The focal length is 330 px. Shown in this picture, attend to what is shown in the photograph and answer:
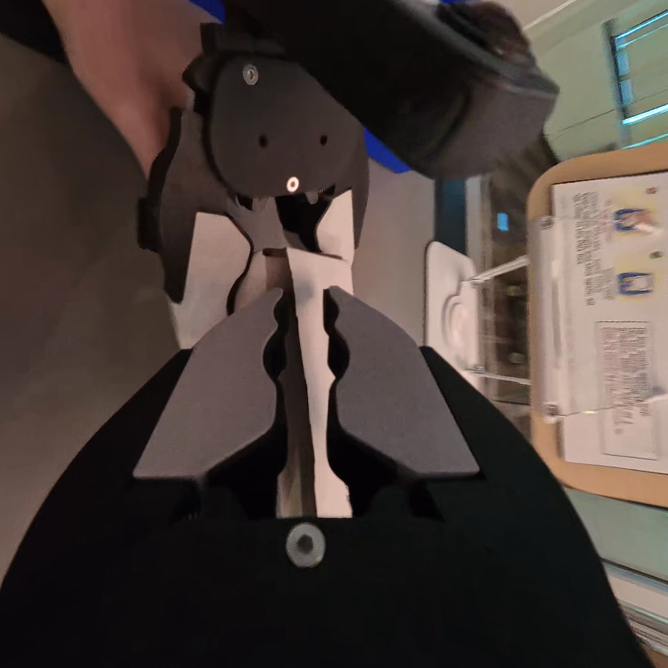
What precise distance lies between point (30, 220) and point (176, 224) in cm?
10.5

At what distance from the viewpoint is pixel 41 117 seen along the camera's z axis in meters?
0.157

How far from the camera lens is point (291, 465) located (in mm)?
144

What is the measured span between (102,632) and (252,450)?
33 mm

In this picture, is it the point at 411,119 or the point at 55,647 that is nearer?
the point at 55,647

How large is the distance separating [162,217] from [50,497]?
0.090 metres

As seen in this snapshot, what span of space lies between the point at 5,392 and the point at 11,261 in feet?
0.209

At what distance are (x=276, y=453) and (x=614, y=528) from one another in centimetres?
490.0

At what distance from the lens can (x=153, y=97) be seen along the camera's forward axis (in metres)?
0.123

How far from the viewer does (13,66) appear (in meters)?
0.149

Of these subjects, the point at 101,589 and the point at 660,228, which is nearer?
the point at 101,589

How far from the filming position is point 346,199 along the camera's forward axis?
170 millimetres

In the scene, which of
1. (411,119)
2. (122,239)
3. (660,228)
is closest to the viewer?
(411,119)

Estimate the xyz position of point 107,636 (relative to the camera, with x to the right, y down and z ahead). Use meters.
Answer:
(-0.029, 0.037, 0.042)

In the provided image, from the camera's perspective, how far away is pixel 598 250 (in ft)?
1.151

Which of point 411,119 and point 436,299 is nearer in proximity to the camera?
point 411,119

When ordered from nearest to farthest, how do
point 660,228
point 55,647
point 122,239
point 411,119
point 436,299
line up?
1. point 55,647
2. point 411,119
3. point 122,239
4. point 660,228
5. point 436,299

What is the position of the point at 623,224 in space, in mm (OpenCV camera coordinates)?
(283, -111, 346)

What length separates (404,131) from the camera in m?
0.072

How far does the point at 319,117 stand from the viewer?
0.129 m

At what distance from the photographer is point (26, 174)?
15.4cm

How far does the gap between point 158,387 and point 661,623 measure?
5054 millimetres

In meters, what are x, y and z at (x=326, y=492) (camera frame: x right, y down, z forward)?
(-0.004, 0.066, 0.146)
